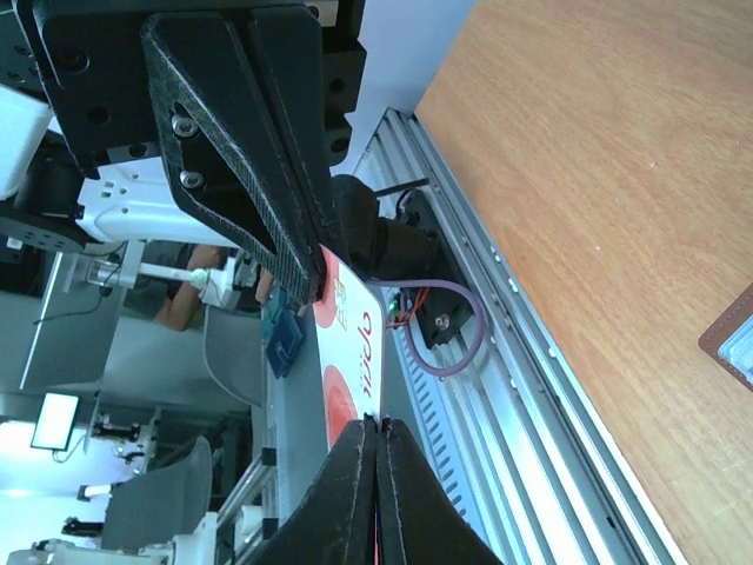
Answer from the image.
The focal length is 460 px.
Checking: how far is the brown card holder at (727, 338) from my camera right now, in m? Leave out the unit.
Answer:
0.226
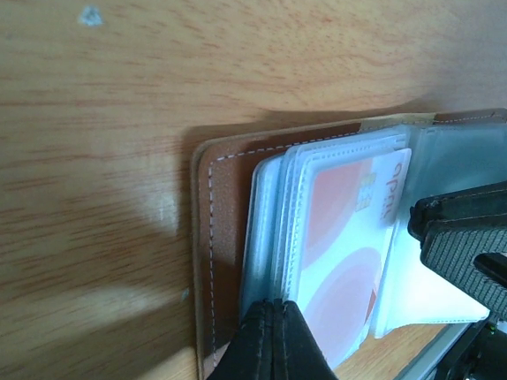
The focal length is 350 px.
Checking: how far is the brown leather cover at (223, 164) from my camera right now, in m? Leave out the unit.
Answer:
0.075
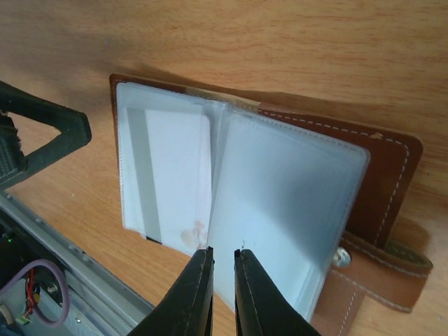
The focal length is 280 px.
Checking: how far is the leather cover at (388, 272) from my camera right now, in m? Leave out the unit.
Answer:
0.093
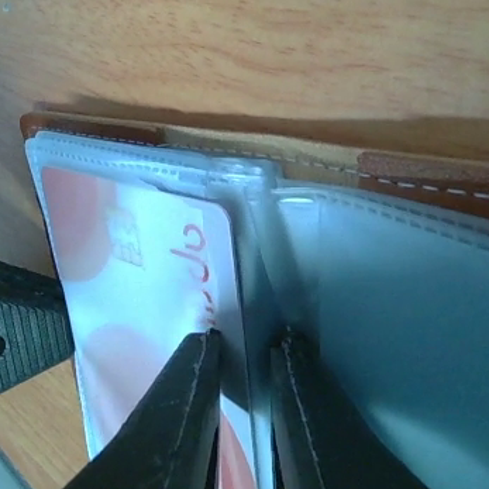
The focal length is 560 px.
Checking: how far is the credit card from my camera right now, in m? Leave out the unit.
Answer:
0.099
